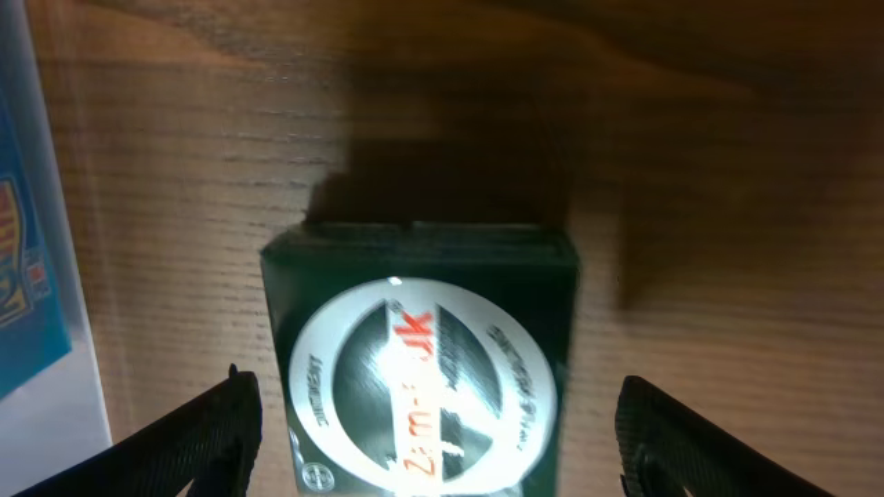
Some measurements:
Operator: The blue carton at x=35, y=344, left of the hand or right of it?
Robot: The blue carton at x=35, y=344? left.
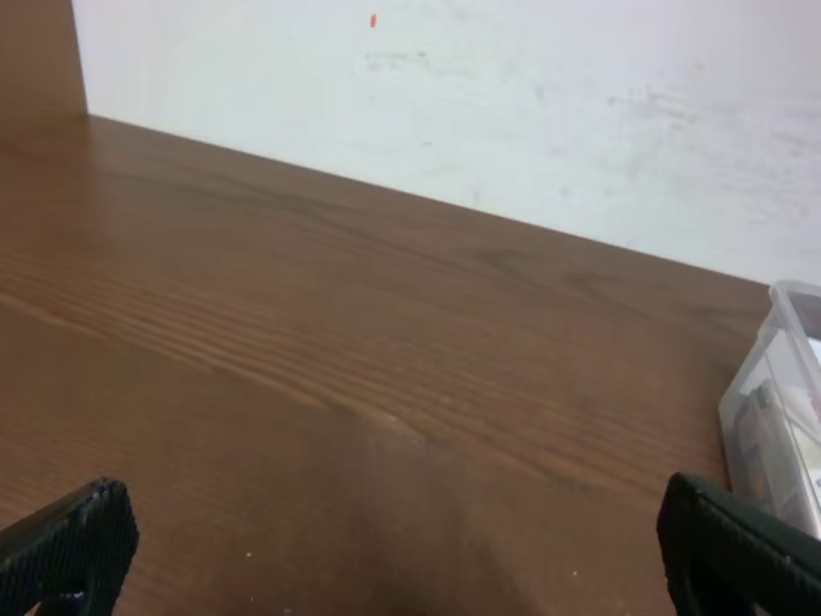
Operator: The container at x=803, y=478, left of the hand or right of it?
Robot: The container at x=803, y=478? right.
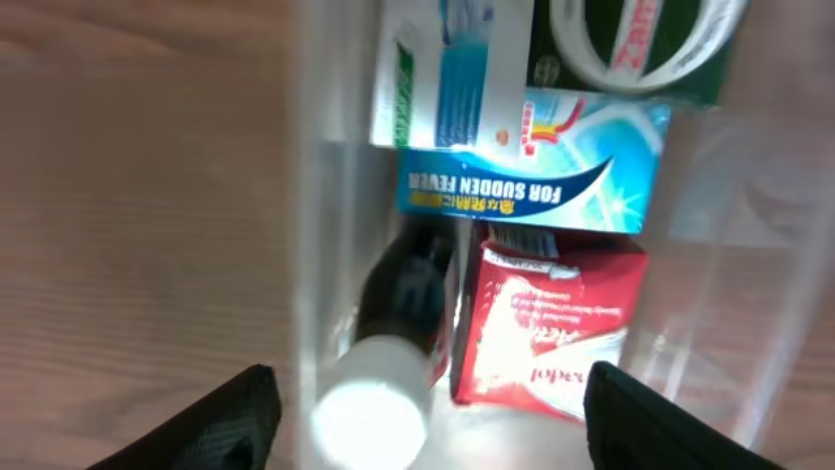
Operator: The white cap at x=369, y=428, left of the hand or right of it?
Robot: The white cap at x=369, y=428? left.
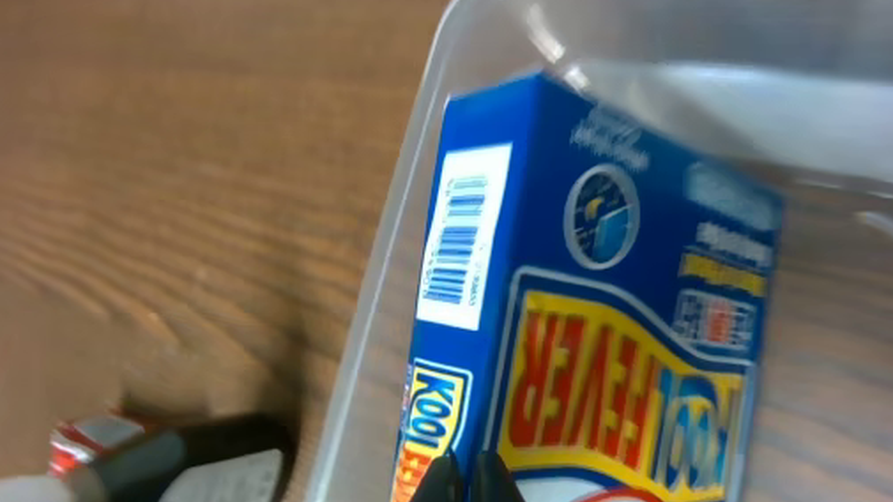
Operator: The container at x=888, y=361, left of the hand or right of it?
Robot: The container at x=888, y=361? right.
